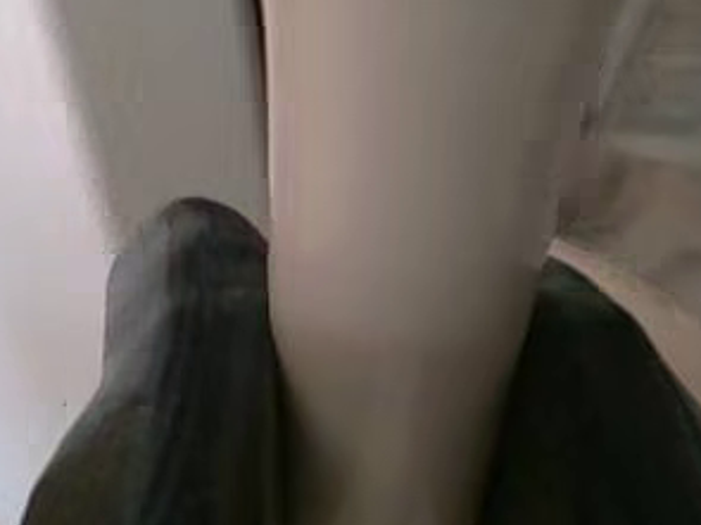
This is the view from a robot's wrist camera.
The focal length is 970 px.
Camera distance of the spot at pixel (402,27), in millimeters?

57

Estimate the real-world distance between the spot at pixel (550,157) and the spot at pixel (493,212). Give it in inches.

0.2

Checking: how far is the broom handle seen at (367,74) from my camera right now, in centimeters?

5.9

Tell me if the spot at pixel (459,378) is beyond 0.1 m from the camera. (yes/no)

no

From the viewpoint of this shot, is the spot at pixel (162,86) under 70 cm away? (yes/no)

yes

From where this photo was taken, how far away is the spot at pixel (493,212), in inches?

2.5

